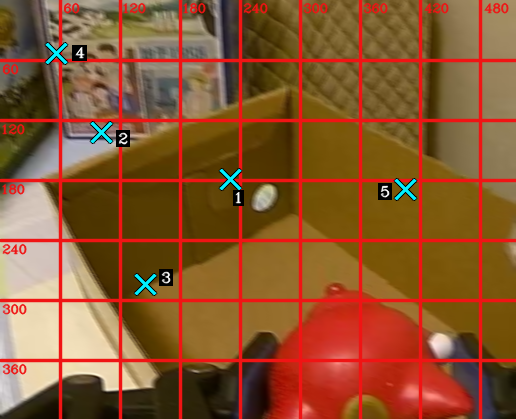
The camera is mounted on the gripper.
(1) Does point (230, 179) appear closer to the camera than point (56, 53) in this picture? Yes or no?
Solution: yes
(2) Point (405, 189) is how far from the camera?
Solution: Depth: 14 inches.
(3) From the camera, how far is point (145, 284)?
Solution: It's about 17 inches away.
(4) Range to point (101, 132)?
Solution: 26 inches.
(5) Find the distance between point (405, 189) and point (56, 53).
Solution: They're about 18 inches apart.
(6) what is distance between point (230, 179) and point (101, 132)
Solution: They're about 11 inches apart.
